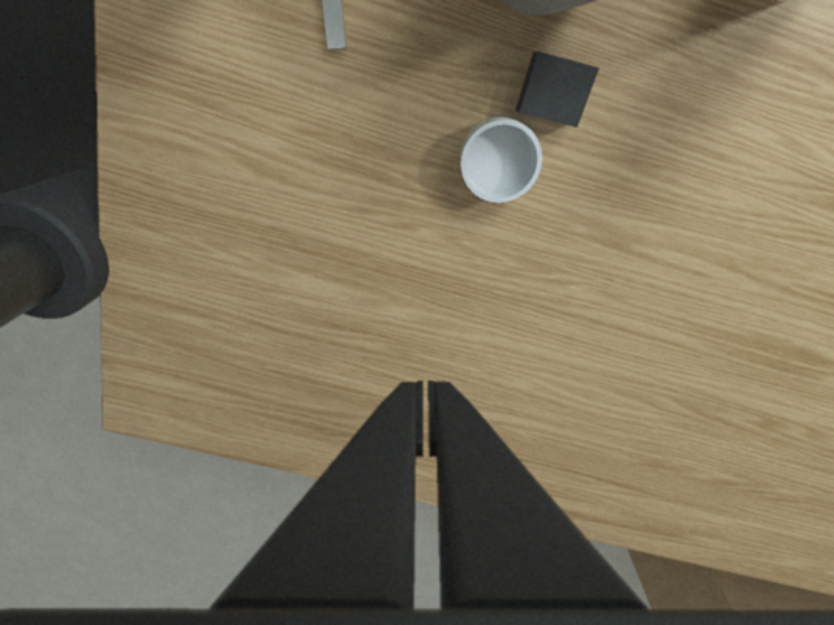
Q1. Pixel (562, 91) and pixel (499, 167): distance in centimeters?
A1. 5.5 centimeters

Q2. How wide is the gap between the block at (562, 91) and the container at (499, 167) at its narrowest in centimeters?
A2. 0.5 centimeters

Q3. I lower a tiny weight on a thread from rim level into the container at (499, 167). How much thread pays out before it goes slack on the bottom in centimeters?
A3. 1.8 centimeters

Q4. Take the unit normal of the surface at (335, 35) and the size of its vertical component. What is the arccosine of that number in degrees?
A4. 0°

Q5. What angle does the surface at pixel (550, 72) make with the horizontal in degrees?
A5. 0°

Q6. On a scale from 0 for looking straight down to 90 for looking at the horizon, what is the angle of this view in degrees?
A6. 28°

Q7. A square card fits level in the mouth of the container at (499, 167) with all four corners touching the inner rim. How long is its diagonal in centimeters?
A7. 4.3 centimeters

